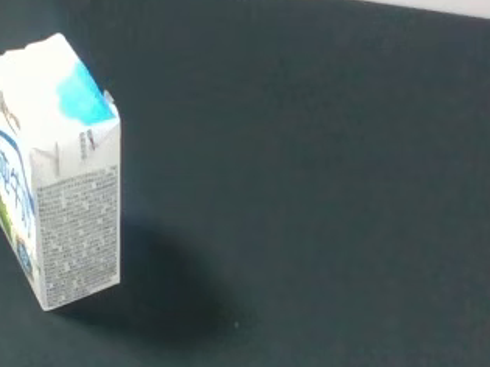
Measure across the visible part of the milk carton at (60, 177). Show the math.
Physical size ~ 12.3 cm
Edges: (38, 41), (81, 298)
Size in pixels = sqrt((81 - 38)**2 + (298 - 41)**2) = 261 px
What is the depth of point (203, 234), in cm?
50.6
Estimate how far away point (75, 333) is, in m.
0.46
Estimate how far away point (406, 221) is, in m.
0.52
